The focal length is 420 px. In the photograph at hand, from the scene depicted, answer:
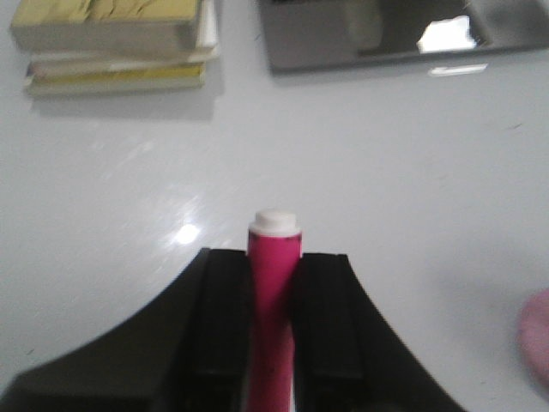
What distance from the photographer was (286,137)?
14.34 inches

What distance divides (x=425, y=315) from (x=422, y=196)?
0.314ft

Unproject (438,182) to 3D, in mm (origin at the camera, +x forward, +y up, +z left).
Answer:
(346, 4, -134)

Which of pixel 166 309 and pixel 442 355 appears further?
pixel 442 355

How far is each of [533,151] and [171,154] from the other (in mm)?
310

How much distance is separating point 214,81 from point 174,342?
1.141 ft

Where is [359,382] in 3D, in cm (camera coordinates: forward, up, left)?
(7.1, -3.3, -1.4)

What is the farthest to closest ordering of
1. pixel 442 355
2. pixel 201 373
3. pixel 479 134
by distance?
pixel 479 134 > pixel 442 355 > pixel 201 373

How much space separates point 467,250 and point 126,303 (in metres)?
0.247

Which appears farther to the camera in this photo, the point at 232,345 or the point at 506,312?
the point at 506,312

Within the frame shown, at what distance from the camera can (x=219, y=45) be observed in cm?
42.1

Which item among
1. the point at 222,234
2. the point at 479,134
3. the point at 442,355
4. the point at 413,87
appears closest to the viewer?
the point at 442,355

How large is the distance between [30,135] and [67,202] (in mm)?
78

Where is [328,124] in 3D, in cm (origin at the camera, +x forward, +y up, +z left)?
(37.4, 5.6, -4.7)

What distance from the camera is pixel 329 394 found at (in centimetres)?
7.2

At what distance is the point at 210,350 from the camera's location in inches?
3.06

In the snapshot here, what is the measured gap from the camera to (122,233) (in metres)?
0.312

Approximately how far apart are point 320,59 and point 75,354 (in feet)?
1.219

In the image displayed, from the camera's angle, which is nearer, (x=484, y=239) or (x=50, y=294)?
(x=50, y=294)

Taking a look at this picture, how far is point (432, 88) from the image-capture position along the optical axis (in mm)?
400

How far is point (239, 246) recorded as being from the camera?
311 mm

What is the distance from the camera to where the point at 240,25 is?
0.436 metres

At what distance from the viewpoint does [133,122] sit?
366 millimetres
